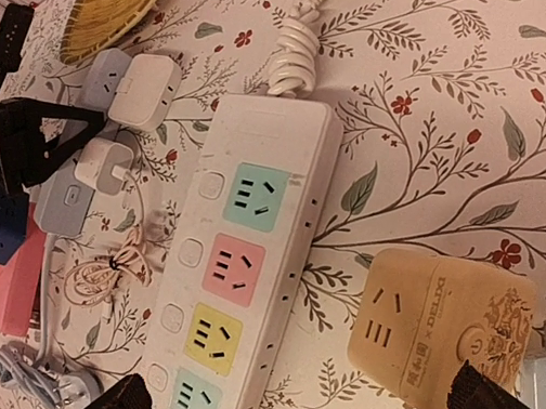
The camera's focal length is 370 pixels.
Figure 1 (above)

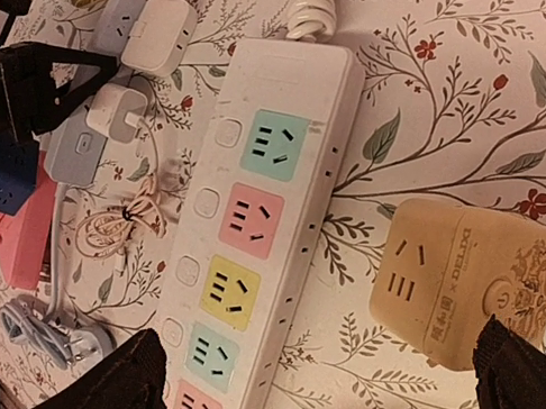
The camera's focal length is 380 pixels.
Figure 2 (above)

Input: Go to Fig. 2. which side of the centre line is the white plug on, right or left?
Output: Left
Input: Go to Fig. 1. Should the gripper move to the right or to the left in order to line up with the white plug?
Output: Left
